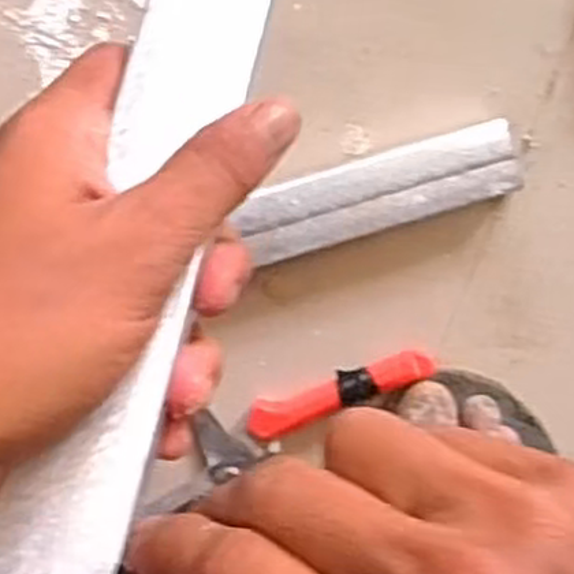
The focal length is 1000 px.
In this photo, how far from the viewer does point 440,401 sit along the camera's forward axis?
493 millimetres

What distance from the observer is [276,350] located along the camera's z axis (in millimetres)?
511

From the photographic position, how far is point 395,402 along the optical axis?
1.630ft

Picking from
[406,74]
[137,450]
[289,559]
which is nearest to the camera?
[289,559]

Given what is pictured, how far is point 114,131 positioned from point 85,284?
0.063 metres

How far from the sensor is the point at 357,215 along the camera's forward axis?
0.474 m

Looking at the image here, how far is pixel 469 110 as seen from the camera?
487 mm

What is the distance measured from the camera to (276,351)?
51.1cm

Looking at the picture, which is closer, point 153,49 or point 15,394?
point 15,394

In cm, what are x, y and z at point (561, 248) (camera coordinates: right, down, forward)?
(13.4, -2.0, 50.0)

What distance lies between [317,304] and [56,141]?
0.279 m

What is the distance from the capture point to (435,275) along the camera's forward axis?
1.661ft

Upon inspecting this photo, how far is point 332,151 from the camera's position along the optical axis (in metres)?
0.482

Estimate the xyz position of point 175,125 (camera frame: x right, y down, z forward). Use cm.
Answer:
(-3.0, -4.4, 26.7)

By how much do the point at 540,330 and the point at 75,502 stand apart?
0.323 m

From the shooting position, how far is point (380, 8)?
1.558ft

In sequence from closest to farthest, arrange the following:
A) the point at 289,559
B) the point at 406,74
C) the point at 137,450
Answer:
the point at 289,559, the point at 137,450, the point at 406,74

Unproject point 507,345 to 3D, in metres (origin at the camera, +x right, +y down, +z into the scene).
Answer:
(0.111, 0.029, 0.516)

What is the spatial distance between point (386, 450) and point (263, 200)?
0.256 metres

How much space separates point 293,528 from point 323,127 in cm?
29.8

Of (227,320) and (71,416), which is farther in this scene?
(227,320)

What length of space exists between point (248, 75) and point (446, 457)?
0.383 feet

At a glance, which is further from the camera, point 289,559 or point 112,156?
point 112,156
